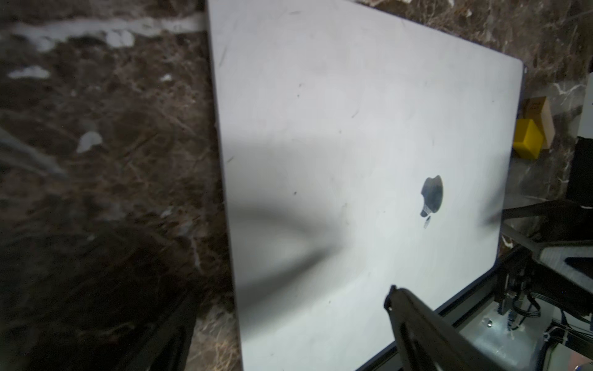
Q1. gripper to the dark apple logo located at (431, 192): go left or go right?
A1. Right for the dark apple logo located at (431, 192).

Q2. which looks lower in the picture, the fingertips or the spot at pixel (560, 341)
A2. In the picture, the spot at pixel (560, 341) appears lower than the fingertips.

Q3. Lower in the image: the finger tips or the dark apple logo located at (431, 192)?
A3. The finger tips are lower in the image.

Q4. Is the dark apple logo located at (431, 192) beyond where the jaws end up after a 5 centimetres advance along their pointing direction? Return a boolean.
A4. True

